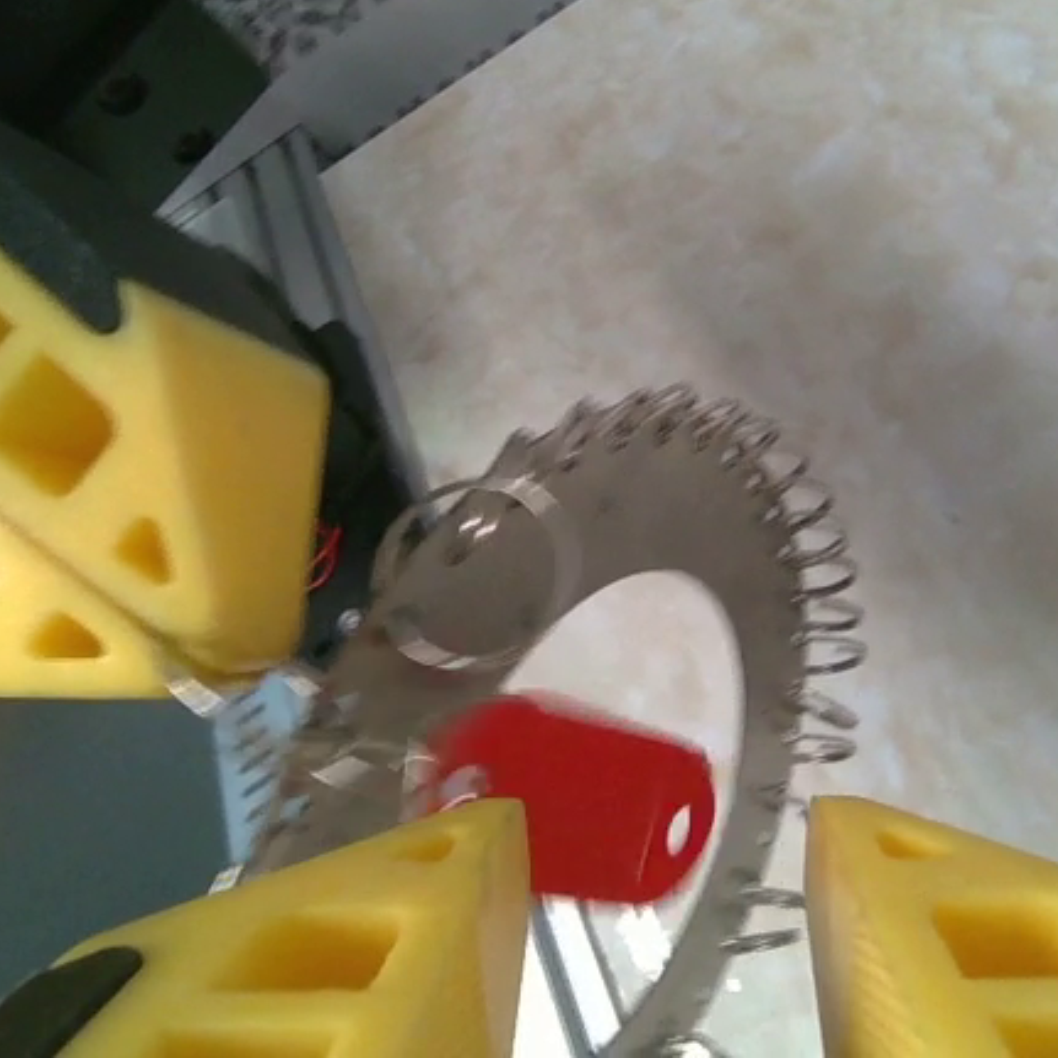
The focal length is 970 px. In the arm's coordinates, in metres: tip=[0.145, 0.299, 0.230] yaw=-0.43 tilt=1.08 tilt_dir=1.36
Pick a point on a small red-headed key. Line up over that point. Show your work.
Small red-headed key: pixel (578, 801)
Going straight down, the gripper lands at: (967, 1012)
Offset right in the image ≈ -0.018 m
Offset up in the image ≈ 0.010 m
Image right, in the arm's axes = (cos(yaw), sin(yaw)) = (cos(-0.43), sin(-0.43)) = (0.909, -0.417)
Image up, in the arm's axes = (-sin(yaw), cos(yaw)) = (0.417, 0.909)
Move = offset right * image right + offset up * image up = -0.018 * (0.909, -0.417) + 0.010 * (0.417, 0.909) = (-0.012, 0.017) m
Goal = tip + move = (0.145, 0.299) + (-0.012, 0.017) = (0.133, 0.316) m
Length of the move = sqrt((-0.012)^2 + 0.017^2) = 0.021 m
Lined up before the move (within 0.02 m)? 0.021 >= 0.02, so no
